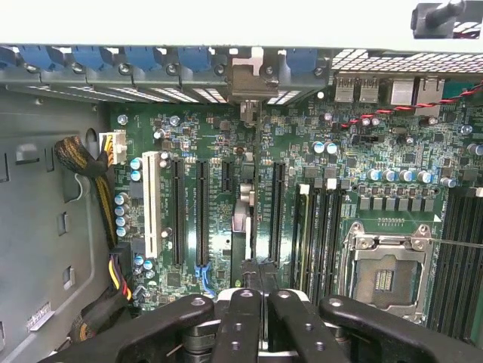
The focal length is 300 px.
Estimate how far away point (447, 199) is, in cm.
24.0
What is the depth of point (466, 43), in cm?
8.3
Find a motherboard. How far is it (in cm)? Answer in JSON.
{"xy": [329, 190], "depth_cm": 22.9}
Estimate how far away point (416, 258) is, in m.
0.25
